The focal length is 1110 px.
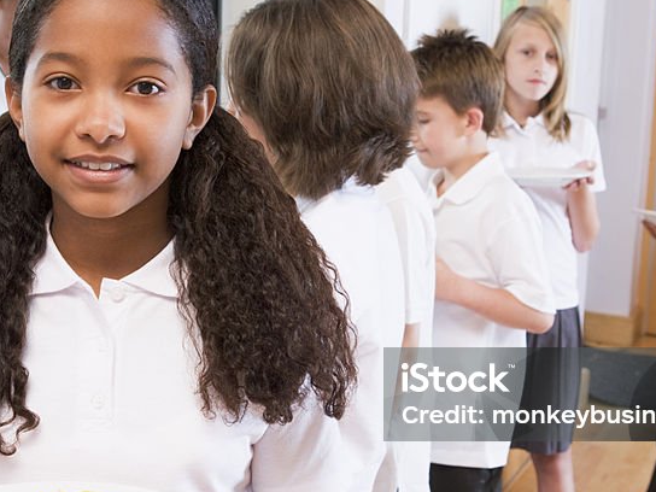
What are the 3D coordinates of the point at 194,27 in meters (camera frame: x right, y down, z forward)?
(-0.12, -0.20, 1.00)

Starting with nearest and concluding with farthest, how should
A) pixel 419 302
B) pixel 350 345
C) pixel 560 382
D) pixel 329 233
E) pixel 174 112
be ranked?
1. pixel 174 112
2. pixel 350 345
3. pixel 329 233
4. pixel 419 302
5. pixel 560 382

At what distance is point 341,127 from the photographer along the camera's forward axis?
1.65 meters

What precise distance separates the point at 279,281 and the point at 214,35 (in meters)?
0.24

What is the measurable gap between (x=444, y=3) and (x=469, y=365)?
46.9 inches

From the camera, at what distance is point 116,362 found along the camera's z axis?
3.31 ft

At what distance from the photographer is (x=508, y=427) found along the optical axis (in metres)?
2.46

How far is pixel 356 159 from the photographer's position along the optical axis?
1642 mm

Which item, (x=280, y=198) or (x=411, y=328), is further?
(x=411, y=328)

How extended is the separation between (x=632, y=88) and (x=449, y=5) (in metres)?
2.79

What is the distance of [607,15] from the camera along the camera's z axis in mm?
5643

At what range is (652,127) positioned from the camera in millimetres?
5942

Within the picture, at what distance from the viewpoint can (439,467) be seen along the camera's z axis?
7.96 feet

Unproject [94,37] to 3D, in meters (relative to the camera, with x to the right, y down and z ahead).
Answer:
(-0.20, -0.18, 0.93)

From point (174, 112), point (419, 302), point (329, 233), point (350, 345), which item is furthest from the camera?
point (419, 302)

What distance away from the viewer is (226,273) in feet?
3.45

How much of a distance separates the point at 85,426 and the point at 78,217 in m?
0.20

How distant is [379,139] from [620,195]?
4284 millimetres

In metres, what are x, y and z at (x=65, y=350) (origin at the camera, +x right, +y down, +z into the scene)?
(-0.24, 0.10, 1.02)

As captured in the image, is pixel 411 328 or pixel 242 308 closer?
pixel 242 308

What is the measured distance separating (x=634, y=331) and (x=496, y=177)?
12.9 feet

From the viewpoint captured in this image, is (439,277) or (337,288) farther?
(439,277)

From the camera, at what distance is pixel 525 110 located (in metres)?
3.16
